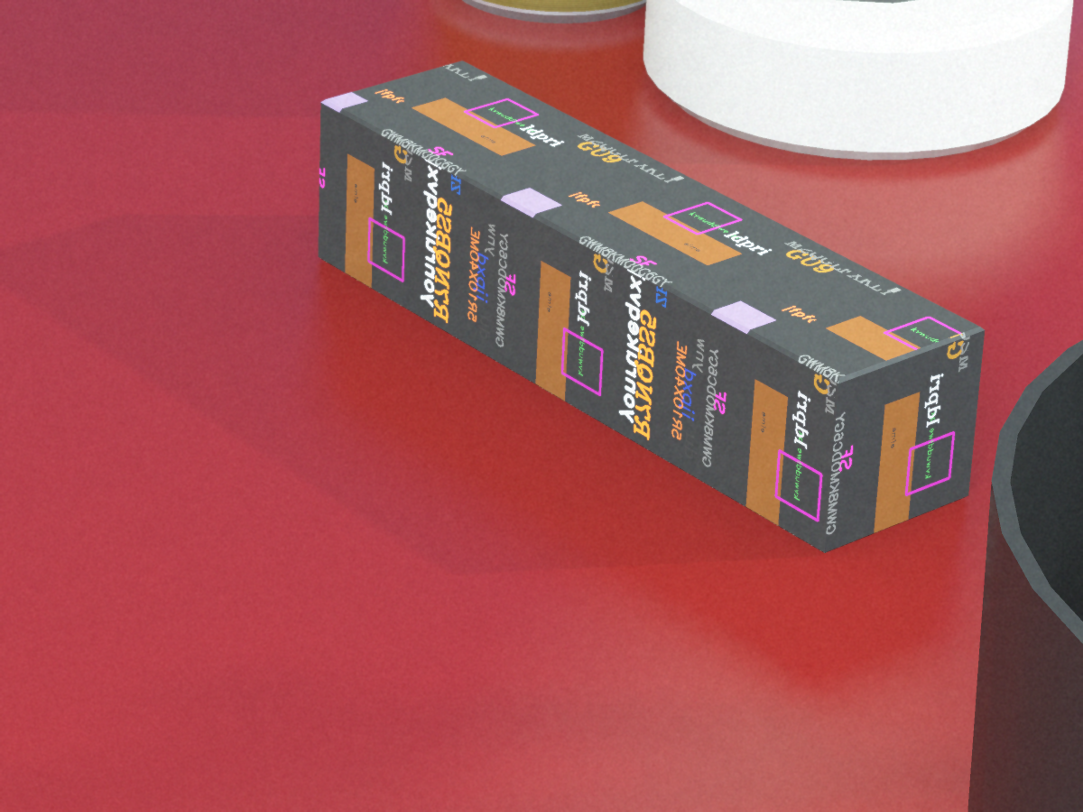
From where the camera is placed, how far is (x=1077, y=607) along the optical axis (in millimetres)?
753

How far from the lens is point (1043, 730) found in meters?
0.657

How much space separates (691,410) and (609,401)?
28mm

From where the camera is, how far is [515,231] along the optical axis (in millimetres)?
948

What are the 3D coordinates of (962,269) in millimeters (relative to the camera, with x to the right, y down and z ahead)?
(101, -33, 1022)

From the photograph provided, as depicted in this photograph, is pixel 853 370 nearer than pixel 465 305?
Yes

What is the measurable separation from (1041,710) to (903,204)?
0.409 meters

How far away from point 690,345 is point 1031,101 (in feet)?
0.690

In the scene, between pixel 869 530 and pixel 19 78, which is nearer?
pixel 869 530

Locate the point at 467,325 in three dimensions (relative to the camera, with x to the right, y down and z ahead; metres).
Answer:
(-0.017, -0.018, 0.973)

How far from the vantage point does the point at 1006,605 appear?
0.669 m

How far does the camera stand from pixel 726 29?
42.19 inches

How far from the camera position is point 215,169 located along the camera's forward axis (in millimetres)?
1056

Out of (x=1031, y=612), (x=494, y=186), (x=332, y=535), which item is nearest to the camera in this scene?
(x=1031, y=612)

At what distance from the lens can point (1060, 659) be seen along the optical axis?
0.648 metres

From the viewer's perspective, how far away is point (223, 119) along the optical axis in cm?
108.4

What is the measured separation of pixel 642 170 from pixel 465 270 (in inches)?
1.81
